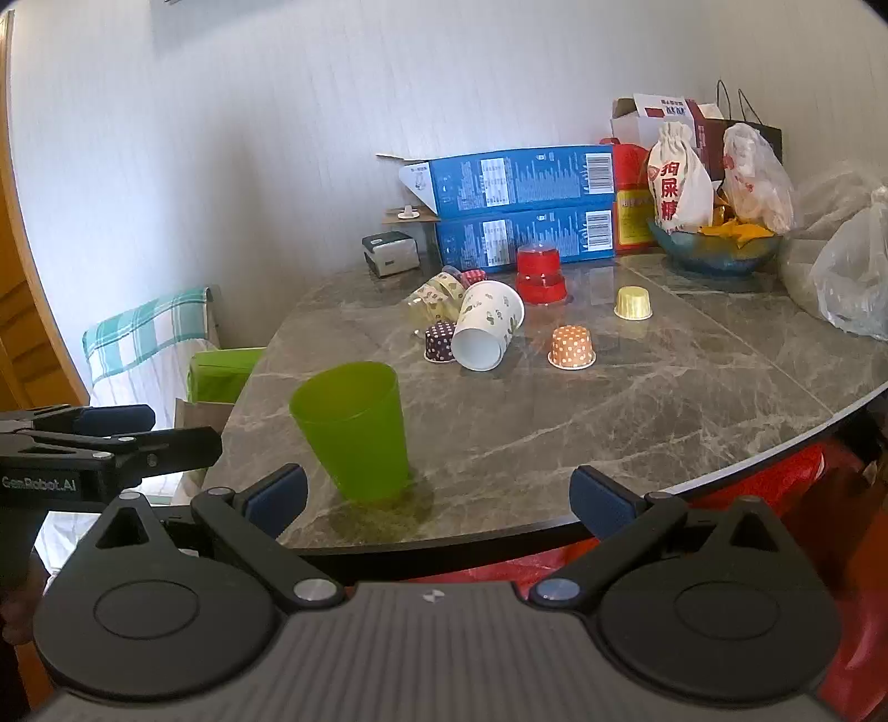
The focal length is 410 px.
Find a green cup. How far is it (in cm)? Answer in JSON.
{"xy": [353, 431], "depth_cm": 24.8}
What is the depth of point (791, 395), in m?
0.279
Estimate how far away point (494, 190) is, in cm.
61.2
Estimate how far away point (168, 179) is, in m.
0.759
